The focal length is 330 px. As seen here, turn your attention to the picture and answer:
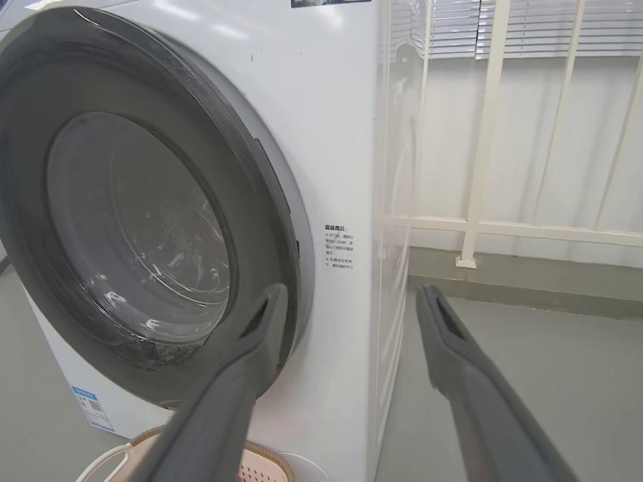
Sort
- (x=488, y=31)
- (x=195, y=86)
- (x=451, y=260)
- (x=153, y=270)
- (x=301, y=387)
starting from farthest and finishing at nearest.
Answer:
(x=451, y=260)
(x=488, y=31)
(x=153, y=270)
(x=301, y=387)
(x=195, y=86)

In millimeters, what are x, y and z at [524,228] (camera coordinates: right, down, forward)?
(668, -41, 1049)

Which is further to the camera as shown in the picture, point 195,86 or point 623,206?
point 623,206

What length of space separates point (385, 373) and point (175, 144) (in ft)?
1.488

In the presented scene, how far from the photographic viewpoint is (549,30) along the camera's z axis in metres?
0.894

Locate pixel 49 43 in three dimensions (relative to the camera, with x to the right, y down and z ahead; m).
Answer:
(-0.259, -0.188, 0.310)

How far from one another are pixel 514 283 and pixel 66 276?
1172 mm

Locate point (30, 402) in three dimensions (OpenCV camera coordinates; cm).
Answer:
(-69.1, 38.2, 77.8)

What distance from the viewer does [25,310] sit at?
1.169m

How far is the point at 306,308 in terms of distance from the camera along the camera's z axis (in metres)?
0.355

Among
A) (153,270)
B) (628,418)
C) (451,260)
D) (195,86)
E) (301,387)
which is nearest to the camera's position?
(195,86)

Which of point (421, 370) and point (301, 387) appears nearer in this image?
point (301, 387)

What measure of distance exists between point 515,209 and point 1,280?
6.828 feet

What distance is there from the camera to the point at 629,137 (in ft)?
3.092

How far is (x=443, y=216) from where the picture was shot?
1.202 meters

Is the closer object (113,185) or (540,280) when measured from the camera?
(113,185)

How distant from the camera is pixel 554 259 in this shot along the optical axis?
1188mm

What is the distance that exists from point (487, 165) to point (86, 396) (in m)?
1.177

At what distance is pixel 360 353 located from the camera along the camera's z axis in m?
0.369

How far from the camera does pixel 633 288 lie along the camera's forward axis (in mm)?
982

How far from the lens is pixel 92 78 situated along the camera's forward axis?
12.74 inches

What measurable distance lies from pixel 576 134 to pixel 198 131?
3.900 feet

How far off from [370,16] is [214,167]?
0.182 m
